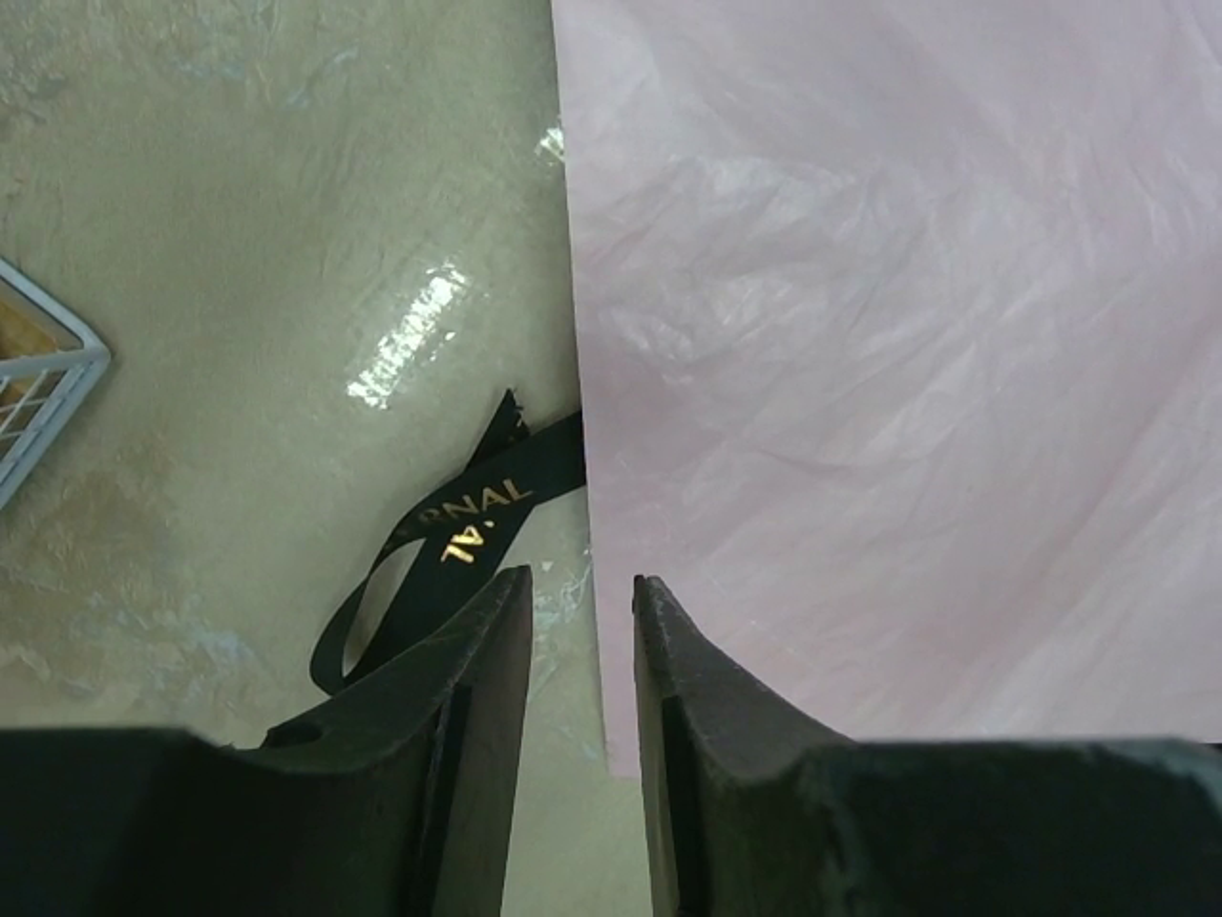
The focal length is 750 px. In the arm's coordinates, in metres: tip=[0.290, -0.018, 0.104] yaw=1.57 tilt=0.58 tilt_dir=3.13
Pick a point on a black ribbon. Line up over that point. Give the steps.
Black ribbon: pixel (520, 469)
Going straight down, the gripper lands at: (591, 478)
Gap right in the image ≈ -0.022 m
Gap up in the image ≈ 0.002 m
Image right, in the arm's axes = (cos(yaw), sin(yaw)) = (cos(1.57), sin(1.57)) = (0.001, 1.000)
Image up, in the arm's axes = (-sin(yaw), cos(yaw)) = (-1.000, 0.001)
Move = gap right · image right + gap up · image up = -0.022 · (0.001, 1.000) + 0.002 · (-1.000, 0.001) = (-0.002, -0.022) m
Goal = tip + move = (0.290, -0.018) + (-0.002, -0.022) = (0.288, -0.040) m
Length of the move = √((-0.002)² + (-0.022)²) = 0.022 m
Already lined up (within 0.02 m)? 0.022 ≥ 0.02, so no
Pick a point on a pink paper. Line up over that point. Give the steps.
Pink paper: pixel (898, 243)
Going straight down, the gripper lands at: (591, 478)
Gap right in the image ≈ 0.087 m
Gap up in the image ≈ 0.069 m
Image right, in the arm's axes = (cos(yaw), sin(yaw)) = (cos(1.57), sin(1.57)) = (0.001, 1.000)
Image up, in the arm's axes = (-sin(yaw), cos(yaw)) = (-1.000, 0.001)
Move = gap right · image right + gap up · image up = 0.087 · (0.001, 1.000) + 0.069 · (-1.000, 0.001) = (-0.069, 0.087) m
Goal = tip + move = (0.290, -0.018) + (-0.069, 0.087) = (0.221, 0.069) m
Length of the move = √((-0.069)² + 0.087²) = 0.111 m
Already lined up (within 0.02 m)? 0.111 ≥ 0.02, so no
